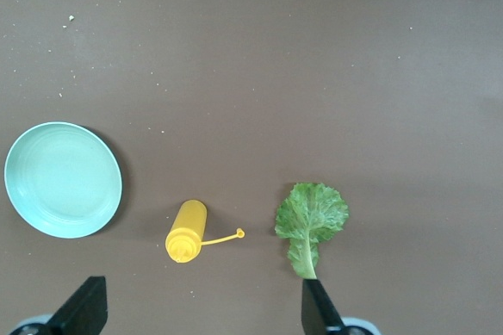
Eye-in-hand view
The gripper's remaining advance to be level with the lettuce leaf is thirty-nine centimetres.
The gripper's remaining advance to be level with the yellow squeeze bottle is twenty-six centimetres.
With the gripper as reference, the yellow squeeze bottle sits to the left.
